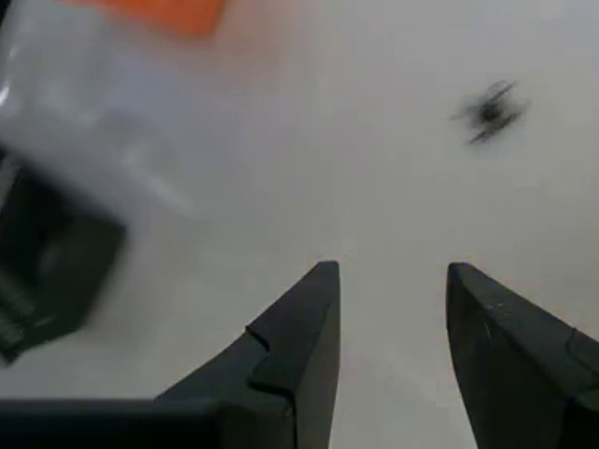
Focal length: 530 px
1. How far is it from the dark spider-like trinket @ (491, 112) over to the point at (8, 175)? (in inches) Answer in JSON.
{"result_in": 14.6}
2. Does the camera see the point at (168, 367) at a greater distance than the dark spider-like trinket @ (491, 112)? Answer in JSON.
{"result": true}
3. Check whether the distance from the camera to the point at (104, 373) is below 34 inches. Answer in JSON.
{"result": true}
